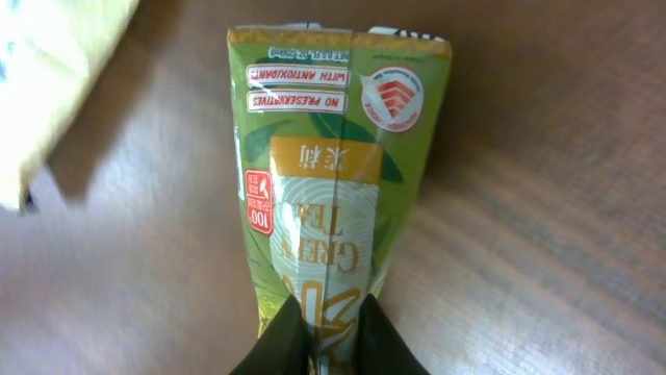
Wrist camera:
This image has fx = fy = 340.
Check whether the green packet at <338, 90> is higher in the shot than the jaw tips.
Yes.

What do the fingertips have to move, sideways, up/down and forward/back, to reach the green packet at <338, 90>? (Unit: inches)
0.1 inches right / 2.4 inches up / 0.1 inches back.

